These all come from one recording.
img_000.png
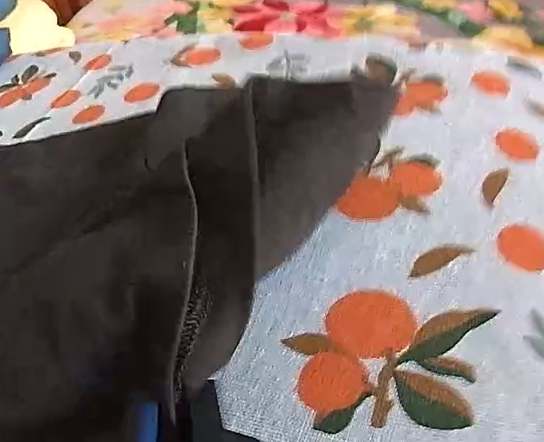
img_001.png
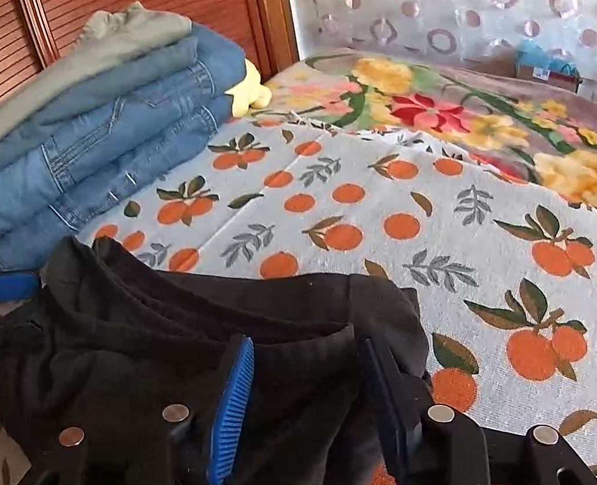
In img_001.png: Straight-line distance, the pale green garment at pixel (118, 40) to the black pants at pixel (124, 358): 21 cm.
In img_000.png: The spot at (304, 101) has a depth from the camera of 18 cm.
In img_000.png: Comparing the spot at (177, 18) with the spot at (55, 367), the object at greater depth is the spot at (177, 18).
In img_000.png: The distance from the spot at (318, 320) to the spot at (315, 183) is 4 cm.
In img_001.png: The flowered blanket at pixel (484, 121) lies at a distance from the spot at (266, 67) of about 76 cm.
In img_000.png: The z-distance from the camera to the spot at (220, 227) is 14 cm.
